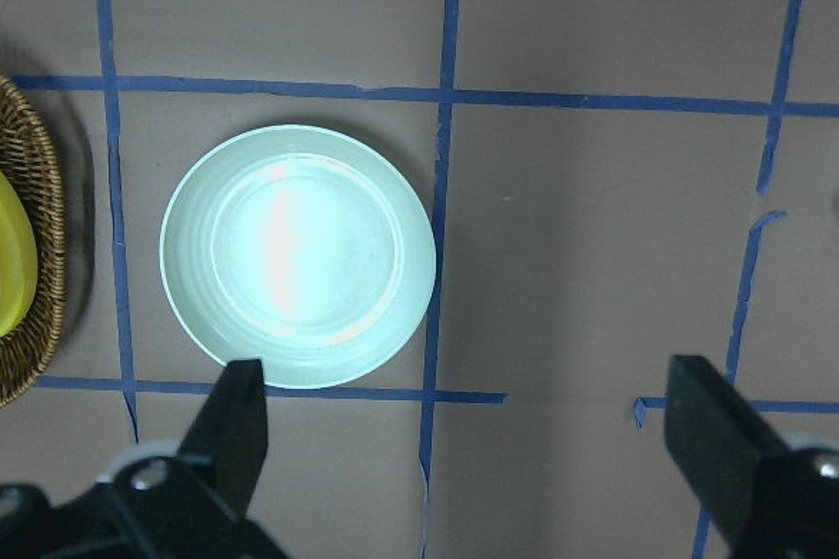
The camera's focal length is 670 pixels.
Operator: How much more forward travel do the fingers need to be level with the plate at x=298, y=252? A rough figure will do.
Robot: 33cm more.
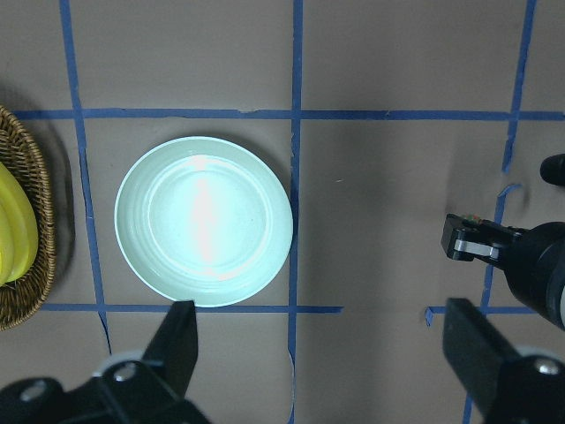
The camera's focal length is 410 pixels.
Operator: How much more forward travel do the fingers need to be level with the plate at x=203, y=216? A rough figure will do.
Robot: 31cm more.
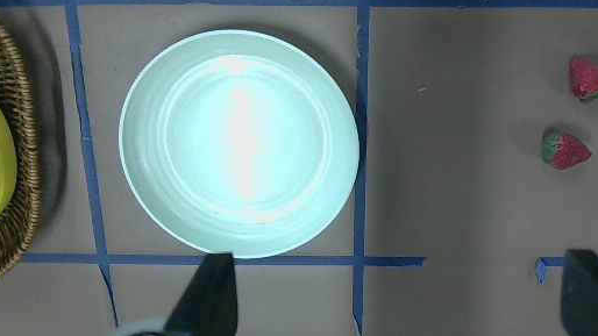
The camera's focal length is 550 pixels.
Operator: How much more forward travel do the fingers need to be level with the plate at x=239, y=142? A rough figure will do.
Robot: 30cm more.
